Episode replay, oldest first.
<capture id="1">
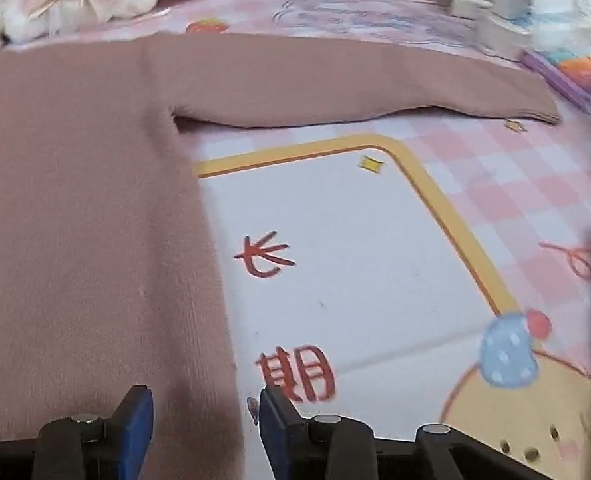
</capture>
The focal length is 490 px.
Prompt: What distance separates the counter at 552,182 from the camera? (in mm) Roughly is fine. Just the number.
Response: 277

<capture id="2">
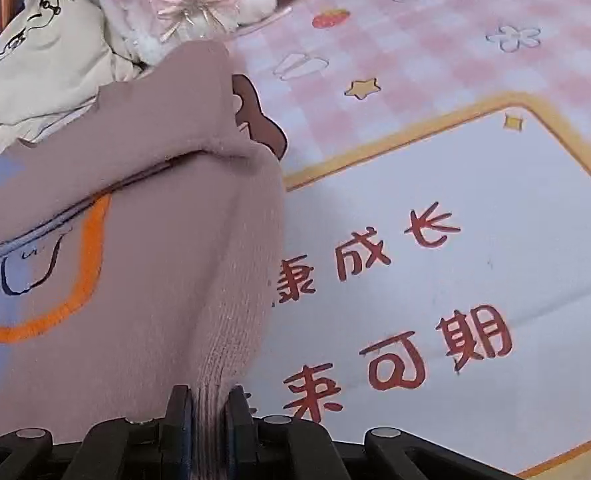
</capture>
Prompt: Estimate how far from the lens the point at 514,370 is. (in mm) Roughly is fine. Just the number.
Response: 174

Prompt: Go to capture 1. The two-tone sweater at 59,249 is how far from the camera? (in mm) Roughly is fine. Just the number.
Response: 214

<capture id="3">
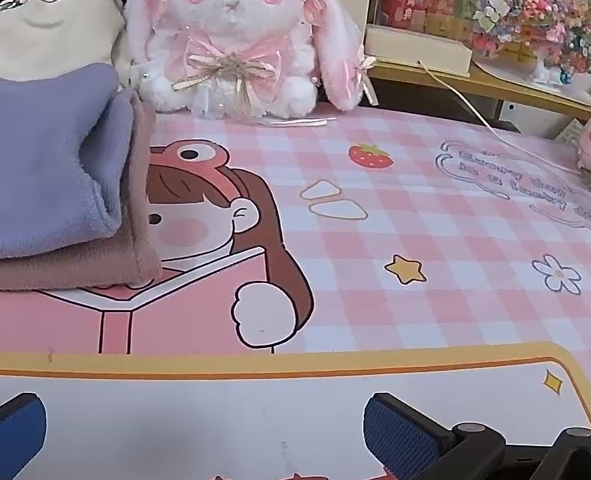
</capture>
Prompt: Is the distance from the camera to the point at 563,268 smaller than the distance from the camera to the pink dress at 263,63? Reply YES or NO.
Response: YES

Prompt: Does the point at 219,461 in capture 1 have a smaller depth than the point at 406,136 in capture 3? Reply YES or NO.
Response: YES

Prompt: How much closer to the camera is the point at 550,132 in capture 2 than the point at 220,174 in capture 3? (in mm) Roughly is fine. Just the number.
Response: 99

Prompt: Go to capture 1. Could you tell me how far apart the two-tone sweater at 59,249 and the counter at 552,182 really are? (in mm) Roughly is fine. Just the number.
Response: 279

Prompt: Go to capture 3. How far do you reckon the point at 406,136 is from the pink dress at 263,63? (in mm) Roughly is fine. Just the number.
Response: 149

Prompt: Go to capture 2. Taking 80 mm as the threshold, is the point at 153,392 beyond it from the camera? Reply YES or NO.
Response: YES

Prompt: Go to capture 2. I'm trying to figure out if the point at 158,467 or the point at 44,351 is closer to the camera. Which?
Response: point at 158,467

